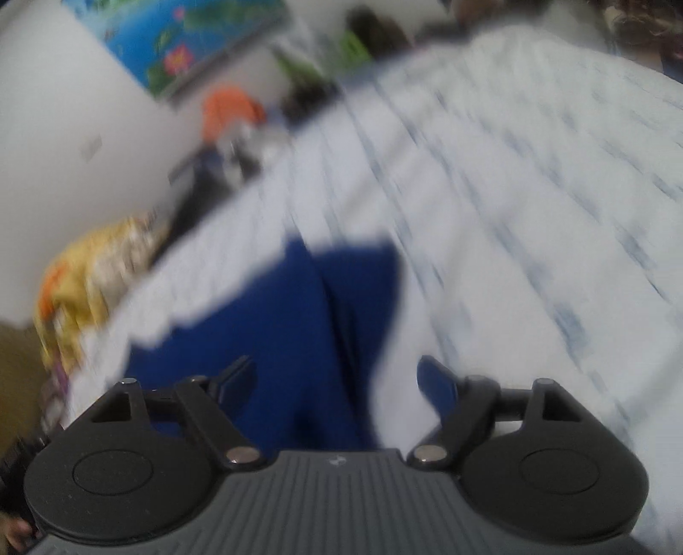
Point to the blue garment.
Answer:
(290, 324)

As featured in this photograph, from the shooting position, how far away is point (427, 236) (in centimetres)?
25.2

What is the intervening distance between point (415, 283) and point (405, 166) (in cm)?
16.8

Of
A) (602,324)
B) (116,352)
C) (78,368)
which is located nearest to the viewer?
(602,324)

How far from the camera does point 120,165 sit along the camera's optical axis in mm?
1662

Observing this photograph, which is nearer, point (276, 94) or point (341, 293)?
point (341, 293)

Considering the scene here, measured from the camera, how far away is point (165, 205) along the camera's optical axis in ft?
3.051

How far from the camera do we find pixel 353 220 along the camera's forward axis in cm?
32.7

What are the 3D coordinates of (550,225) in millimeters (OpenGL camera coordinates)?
(149, 46, -188)

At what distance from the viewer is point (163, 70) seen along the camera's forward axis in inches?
59.97

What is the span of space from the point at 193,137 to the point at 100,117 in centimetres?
73.0

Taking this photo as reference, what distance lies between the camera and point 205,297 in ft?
1.475

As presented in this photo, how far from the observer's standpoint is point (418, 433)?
0.166 metres

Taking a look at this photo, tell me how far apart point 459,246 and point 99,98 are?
2.423 meters

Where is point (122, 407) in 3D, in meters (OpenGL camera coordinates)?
(-0.064, -0.034, -0.073)

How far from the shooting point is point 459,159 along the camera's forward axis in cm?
28.5

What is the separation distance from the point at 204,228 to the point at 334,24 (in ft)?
7.674

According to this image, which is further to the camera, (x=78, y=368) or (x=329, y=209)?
(x=78, y=368)
